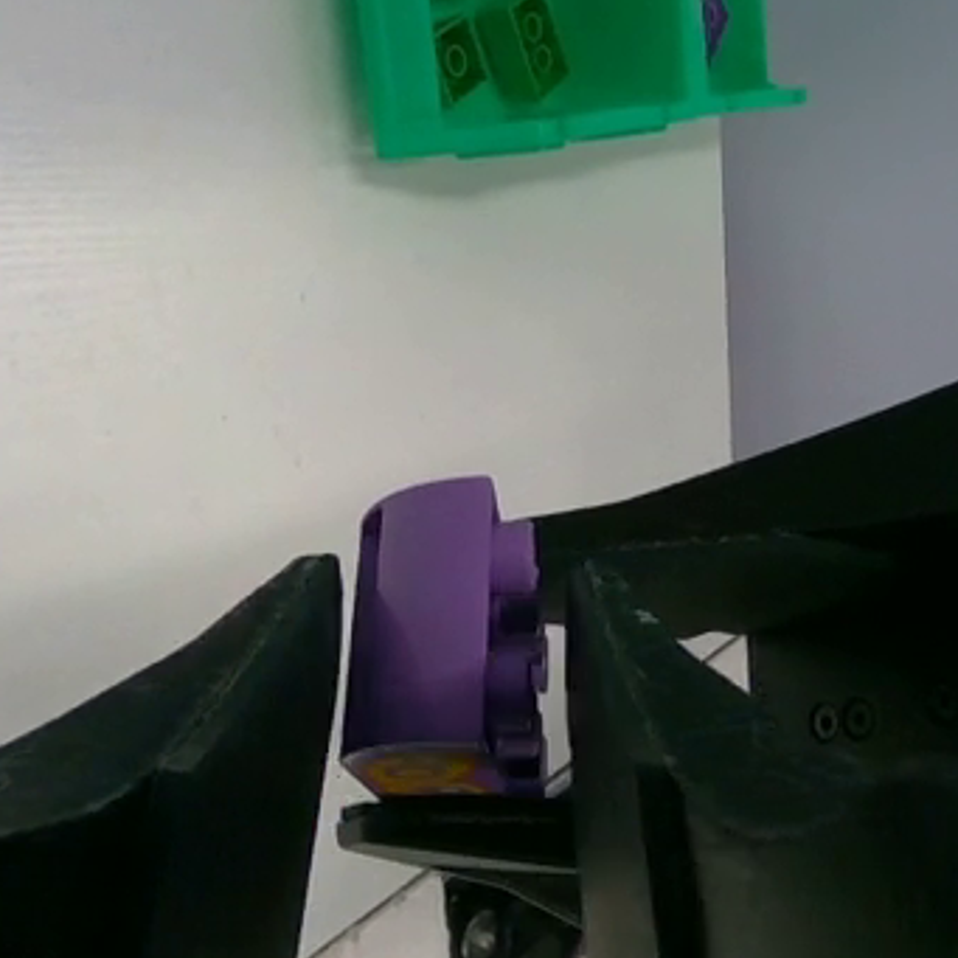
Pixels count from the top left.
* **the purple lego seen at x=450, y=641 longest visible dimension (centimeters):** 4
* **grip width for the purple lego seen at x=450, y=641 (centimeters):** 2
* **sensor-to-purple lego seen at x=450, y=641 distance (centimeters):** 12
